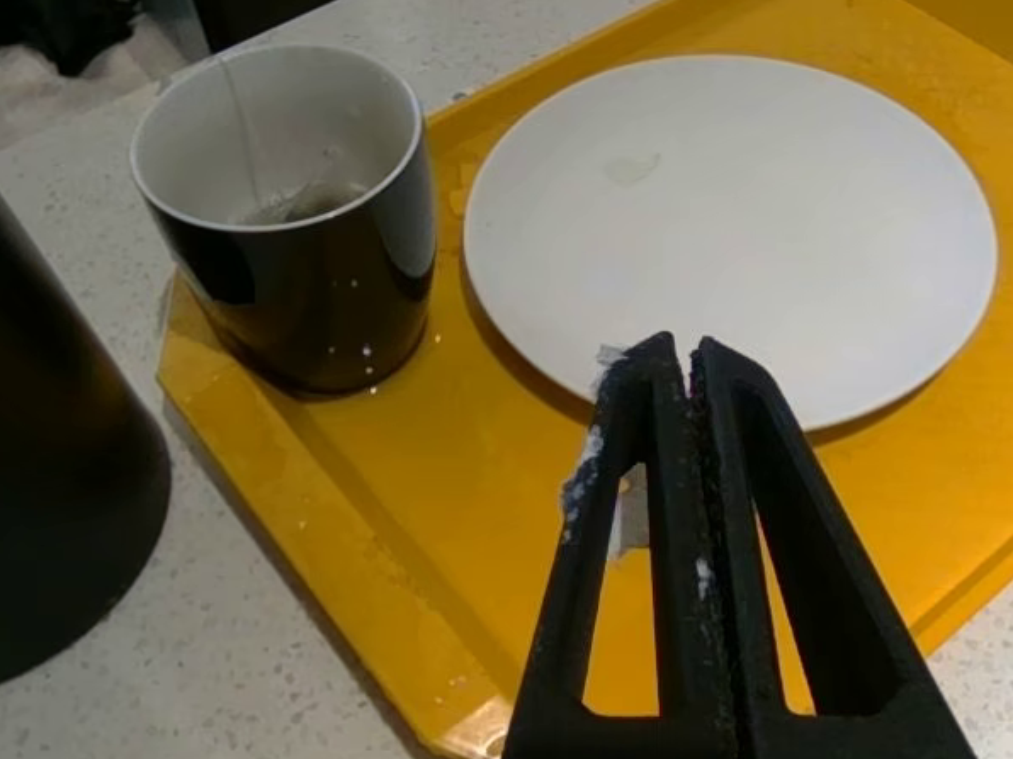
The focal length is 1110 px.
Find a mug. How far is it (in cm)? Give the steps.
Pixel: (276, 153)
Opposite edges: (265, 48), (310, 391)
Span in pixels = √((310 − 265)² + (391 − 48)²) = 346 px
True span ≈ 11.6 cm
Depth = focal length × true span ÷ span in pixels = 1110 × 11.6 ÷ 346 = 37.2 cm
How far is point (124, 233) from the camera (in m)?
0.458
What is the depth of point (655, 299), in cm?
41.7
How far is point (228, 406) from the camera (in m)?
0.367
